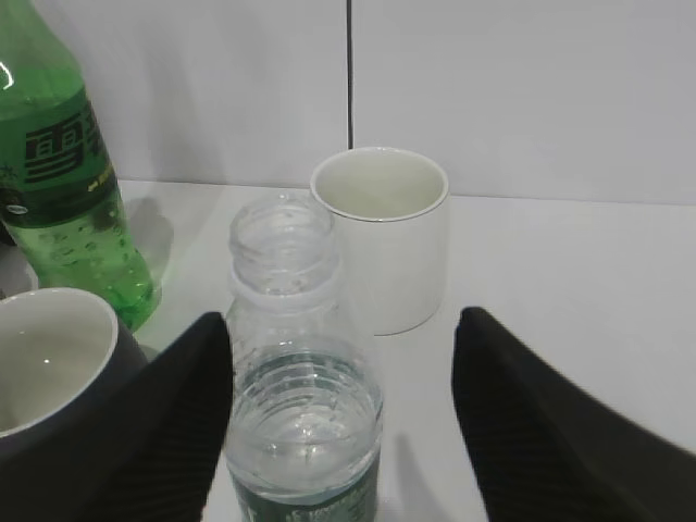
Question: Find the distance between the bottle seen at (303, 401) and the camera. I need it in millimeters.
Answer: 159 millimeters

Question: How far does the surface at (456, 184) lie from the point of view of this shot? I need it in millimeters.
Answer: 445 millimeters

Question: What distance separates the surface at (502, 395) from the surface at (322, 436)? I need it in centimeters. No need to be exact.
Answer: 8 centimeters

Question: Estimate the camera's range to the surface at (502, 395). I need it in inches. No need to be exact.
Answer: 4 inches

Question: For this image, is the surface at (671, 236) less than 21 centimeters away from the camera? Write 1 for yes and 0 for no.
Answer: 0

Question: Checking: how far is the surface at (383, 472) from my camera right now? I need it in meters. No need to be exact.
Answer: 0.25 meters

